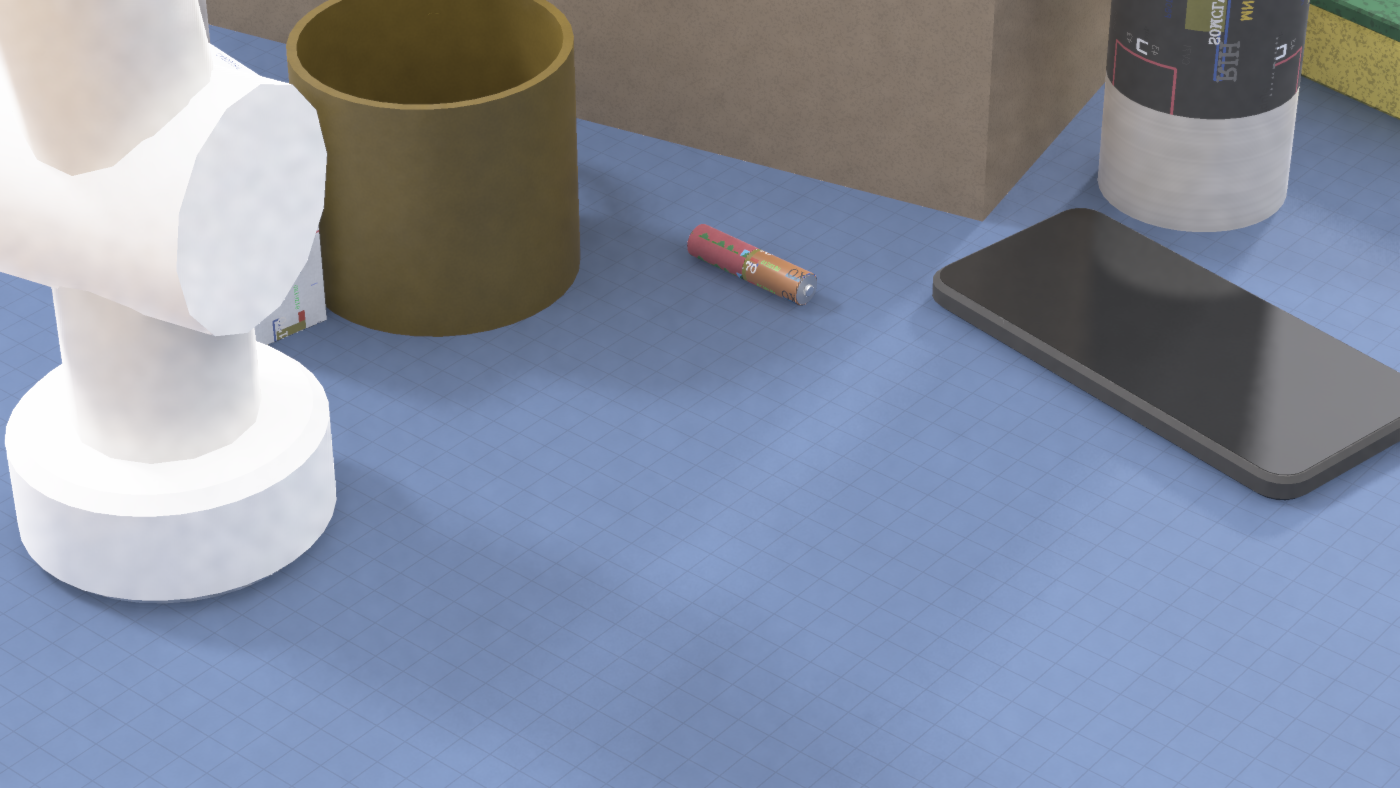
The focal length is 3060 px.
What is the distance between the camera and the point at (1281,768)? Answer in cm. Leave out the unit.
74.4
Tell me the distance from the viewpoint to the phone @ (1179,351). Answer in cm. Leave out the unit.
88.3
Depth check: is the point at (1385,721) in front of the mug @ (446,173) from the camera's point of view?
yes
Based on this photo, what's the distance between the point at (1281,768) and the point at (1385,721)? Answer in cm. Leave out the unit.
3.3
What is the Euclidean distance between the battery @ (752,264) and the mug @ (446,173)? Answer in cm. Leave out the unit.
10.3
